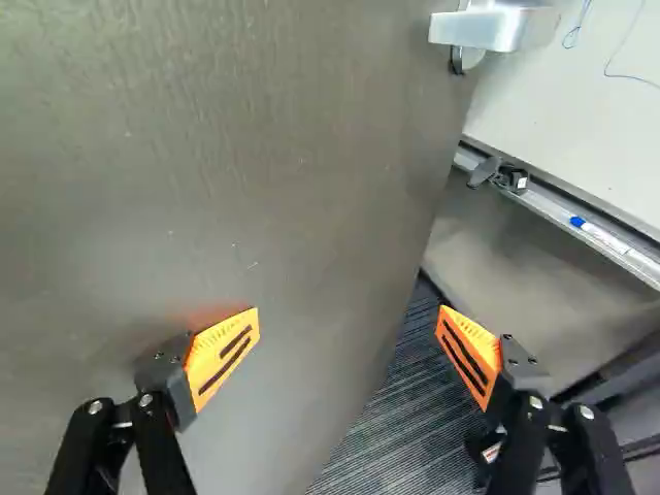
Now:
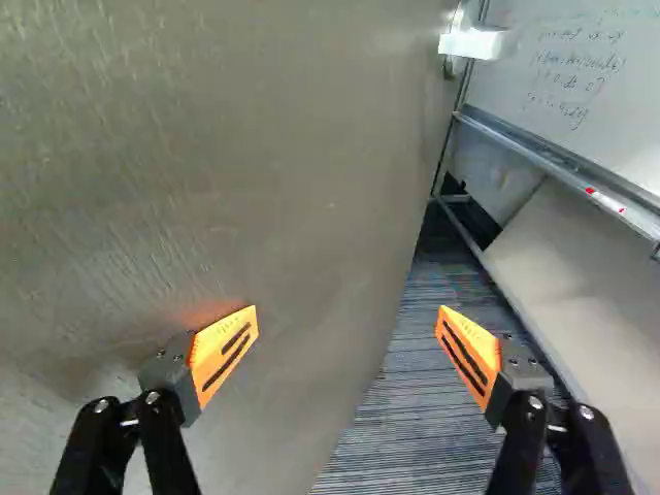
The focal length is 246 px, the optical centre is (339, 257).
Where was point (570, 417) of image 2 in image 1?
on the gripper
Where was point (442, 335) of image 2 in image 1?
on the gripper
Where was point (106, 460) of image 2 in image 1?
on the gripper
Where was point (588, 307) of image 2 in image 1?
[459, 240]
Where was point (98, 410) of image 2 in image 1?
on the gripper
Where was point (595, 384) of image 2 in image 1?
[474, 298]
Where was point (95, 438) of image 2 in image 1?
on the gripper
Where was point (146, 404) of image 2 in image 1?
on the gripper
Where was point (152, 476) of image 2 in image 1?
on the gripper
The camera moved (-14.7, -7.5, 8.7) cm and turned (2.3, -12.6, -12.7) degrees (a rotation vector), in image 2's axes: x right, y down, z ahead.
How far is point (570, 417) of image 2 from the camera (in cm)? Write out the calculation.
Match in image 1: it moves with the camera, so can't triangulate
Depth by eye ≈ 9.8 cm
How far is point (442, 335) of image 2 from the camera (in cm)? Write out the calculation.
Match in image 1: it moves with the camera, so can't triangulate
Depth by eye ≈ 17.5 cm
